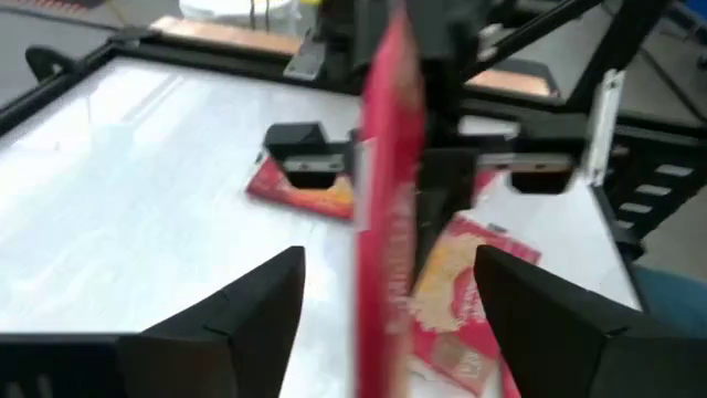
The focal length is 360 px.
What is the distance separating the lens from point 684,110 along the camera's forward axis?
2337 mm

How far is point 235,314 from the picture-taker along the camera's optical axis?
64 millimetres

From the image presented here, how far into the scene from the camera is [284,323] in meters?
0.087

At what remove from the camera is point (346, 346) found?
0.296 m

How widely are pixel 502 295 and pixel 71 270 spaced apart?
0.376 m

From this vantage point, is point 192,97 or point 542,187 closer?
point 542,187

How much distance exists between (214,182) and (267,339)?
367 millimetres

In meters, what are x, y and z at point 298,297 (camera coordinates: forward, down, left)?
(0.100, 0.027, 0.016)

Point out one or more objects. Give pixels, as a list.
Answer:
- bag [386,199]

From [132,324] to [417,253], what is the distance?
25.0 centimetres

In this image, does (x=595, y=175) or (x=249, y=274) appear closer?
(x=249, y=274)

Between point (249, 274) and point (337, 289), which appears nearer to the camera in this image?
point (249, 274)

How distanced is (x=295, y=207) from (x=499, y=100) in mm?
391

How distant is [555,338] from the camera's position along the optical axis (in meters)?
0.070

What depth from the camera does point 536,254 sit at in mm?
356

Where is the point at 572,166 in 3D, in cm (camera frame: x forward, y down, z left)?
(17.8, -1.8, -10.9)

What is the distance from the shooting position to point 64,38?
241.7 cm

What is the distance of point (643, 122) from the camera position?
559 mm
